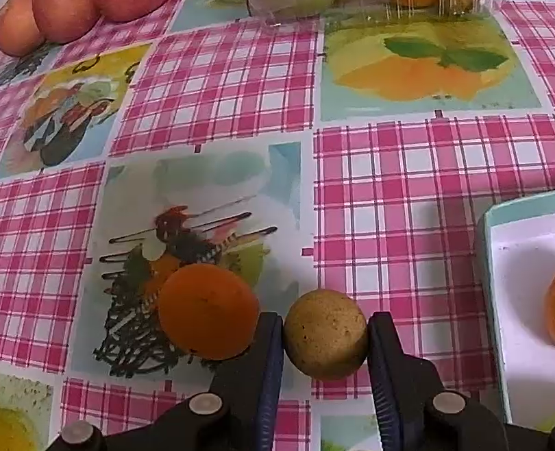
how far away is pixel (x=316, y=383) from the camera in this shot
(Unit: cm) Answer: 15.5 cm.
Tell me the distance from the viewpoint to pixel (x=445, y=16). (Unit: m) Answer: 0.231 m.
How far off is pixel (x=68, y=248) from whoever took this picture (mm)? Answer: 220 mm.
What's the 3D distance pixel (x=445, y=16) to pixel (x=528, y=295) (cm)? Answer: 18.6 cm.
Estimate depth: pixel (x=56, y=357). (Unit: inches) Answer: 7.5 in.
